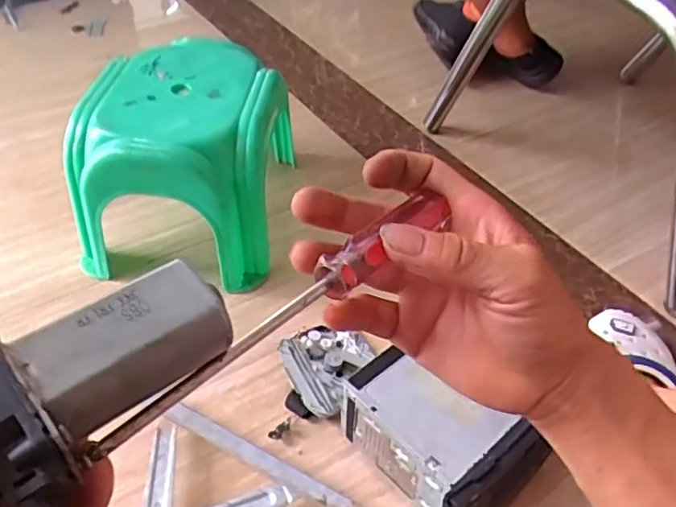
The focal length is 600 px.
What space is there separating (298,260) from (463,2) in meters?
0.833

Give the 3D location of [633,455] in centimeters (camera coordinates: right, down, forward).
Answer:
(14.3, 9.8, 29.2)

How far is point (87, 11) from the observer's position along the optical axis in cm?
131.3

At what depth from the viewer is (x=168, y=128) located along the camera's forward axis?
0.747 m

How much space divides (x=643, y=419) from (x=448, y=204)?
140mm

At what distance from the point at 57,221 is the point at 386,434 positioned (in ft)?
2.028

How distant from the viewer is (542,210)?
3.361 feet

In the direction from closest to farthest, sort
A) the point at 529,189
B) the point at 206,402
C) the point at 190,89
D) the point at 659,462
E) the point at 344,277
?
the point at 344,277 → the point at 659,462 → the point at 206,402 → the point at 190,89 → the point at 529,189

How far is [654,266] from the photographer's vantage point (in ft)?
3.196

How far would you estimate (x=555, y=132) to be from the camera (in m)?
1.228

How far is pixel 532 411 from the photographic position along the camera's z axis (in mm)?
306

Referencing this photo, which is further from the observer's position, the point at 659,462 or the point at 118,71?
the point at 118,71

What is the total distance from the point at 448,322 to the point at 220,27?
1.159m

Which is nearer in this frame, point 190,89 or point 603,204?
point 190,89

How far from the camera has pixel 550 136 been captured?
1224 mm

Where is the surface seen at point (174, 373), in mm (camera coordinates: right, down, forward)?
(-56, 41, 205)

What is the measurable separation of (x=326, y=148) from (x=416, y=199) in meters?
0.791

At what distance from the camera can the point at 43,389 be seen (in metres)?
0.180

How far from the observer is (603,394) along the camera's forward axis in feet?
0.949

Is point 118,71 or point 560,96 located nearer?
point 118,71

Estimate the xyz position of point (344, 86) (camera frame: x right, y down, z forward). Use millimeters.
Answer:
(12, -319, 1155)

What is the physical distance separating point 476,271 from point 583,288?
2.297 feet

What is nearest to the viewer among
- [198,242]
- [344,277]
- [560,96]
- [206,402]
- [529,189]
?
[344,277]
